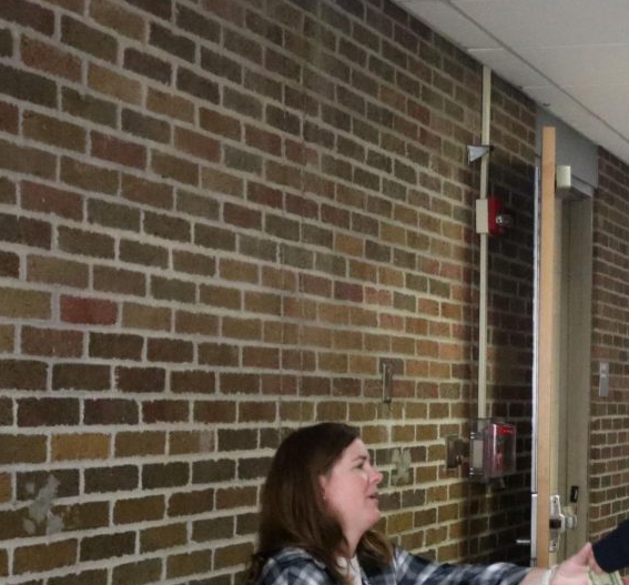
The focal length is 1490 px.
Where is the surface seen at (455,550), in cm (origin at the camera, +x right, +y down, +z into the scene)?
(50, 91, 521)

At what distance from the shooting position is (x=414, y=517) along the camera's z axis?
4.85 m

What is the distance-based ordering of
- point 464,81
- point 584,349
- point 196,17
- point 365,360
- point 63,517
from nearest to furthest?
point 63,517, point 196,17, point 365,360, point 464,81, point 584,349

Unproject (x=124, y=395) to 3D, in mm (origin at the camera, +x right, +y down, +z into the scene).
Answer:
(-407, 223, 3225)

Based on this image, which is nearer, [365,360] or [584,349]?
[365,360]

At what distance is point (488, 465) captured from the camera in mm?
5330

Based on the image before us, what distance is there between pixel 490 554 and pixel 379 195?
1.65m

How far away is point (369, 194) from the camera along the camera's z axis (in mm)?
4587

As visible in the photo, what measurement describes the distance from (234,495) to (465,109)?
7.36ft

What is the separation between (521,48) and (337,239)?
1381 millimetres

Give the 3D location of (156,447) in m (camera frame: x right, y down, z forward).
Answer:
(-0.35, 0.35, 3.35)

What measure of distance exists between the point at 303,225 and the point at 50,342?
49.6 inches

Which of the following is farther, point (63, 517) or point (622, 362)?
point (622, 362)

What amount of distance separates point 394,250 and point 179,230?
1415 mm

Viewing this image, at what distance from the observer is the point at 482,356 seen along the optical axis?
538 cm

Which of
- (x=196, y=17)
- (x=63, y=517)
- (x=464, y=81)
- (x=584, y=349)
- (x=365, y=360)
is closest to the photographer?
(x=63, y=517)

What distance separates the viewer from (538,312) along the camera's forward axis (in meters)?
5.27

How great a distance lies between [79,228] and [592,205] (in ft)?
14.7

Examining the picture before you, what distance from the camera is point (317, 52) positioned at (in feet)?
13.9

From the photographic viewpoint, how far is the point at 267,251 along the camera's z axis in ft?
12.8

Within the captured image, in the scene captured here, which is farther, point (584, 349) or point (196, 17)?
point (584, 349)

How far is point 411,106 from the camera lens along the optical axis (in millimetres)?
4920

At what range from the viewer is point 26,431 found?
2.90 metres
